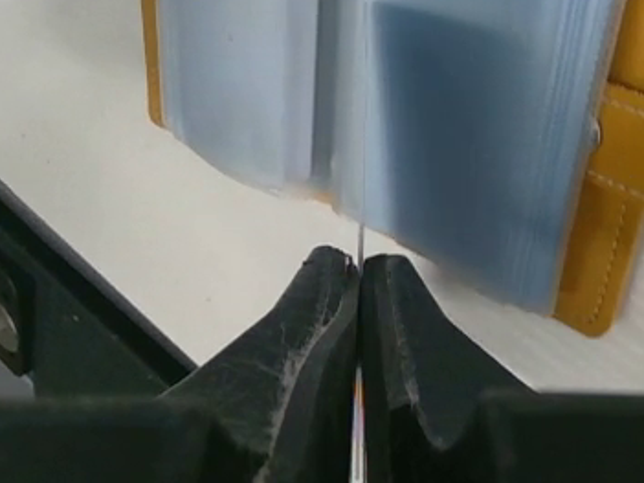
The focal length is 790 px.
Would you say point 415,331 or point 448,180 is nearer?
point 415,331

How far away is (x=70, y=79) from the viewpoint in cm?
29.7

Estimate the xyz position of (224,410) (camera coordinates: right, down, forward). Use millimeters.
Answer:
(-9, 16, 78)

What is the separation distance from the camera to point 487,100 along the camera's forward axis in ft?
0.539

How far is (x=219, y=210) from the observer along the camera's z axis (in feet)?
0.874

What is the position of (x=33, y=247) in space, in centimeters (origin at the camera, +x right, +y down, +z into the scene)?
(-13.3, 0.2, 37.6)

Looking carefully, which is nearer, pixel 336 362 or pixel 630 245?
pixel 336 362

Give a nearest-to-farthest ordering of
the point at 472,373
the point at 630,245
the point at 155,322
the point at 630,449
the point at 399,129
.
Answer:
the point at 630,449 < the point at 472,373 < the point at 630,245 < the point at 399,129 < the point at 155,322

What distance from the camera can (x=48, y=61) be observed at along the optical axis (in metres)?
0.302

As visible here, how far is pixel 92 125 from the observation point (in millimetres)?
299

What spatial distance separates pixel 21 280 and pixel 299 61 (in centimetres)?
23.0

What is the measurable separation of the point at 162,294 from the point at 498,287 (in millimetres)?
165

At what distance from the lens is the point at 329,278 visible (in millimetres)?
128

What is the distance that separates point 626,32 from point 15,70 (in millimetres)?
255

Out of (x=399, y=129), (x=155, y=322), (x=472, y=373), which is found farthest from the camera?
(x=155, y=322)

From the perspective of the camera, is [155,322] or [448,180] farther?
[155,322]

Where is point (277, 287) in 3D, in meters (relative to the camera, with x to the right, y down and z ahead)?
(-0.014, 0.014, 0.262)

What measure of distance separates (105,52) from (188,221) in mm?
65

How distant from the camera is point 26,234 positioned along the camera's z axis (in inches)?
14.91

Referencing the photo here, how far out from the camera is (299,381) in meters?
0.087

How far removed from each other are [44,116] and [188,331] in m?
0.104

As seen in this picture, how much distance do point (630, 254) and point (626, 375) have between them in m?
0.034

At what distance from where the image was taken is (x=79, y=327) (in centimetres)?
37.2
